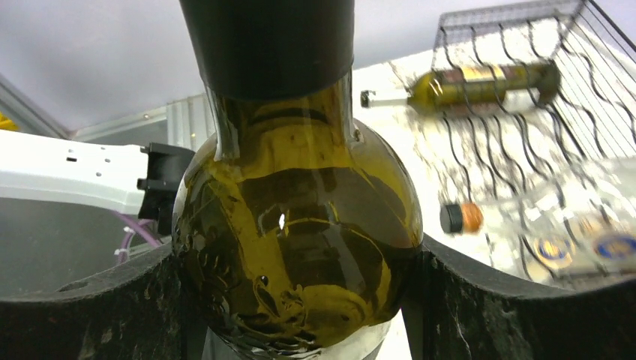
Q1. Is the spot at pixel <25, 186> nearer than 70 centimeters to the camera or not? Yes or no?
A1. yes

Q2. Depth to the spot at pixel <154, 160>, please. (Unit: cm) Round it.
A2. Estimated at 36 centimeters.

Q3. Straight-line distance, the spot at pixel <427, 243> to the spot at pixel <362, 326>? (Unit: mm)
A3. About 36 millimeters.

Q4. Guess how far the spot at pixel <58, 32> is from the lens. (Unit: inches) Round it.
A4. Close to 19 inches.

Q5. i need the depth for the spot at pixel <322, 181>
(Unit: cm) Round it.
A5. Around 8 centimeters.

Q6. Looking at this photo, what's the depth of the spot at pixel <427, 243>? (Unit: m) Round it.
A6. It's roughly 0.11 meters from the lens.

